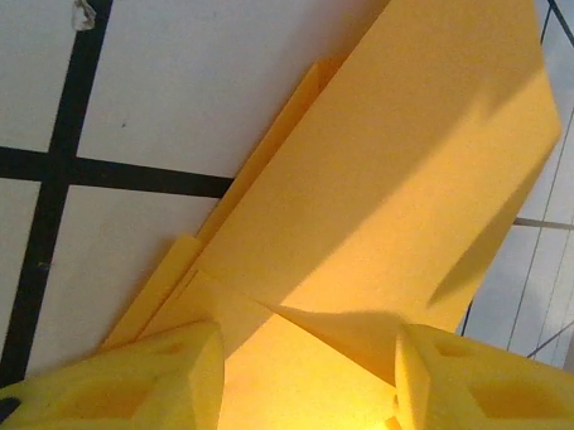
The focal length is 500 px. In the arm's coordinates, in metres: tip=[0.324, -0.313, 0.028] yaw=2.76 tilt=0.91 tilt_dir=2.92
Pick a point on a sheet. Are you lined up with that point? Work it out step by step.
Sheet: pixel (403, 174)
Going straight down, the gripper lands at: (256, 319)
Error right in the picture ≈ 0.046 m
Error up in the picture ≈ 0.020 m
Picture right, in the arm's axes = (cos(yaw), sin(yaw)) = (cos(2.76), sin(2.76)) = (-0.928, 0.372)
Picture up, in the arm's axes = (-sin(yaw), cos(yaw)) = (-0.372, -0.928)
Move = error right * picture right + error up * picture up = 0.046 * (-0.928, 0.372) + 0.020 * (-0.372, -0.928) = (-0.050, -0.001) m
Goal = tip + move = (0.324, -0.313) + (-0.050, -0.001) = (0.274, -0.314) m
Distance to move = sqrt((-0.050)^2 + (-0.001)^2) = 0.050 m
Lined up (within 0.02 m)? 0.050 >= 0.02, so no
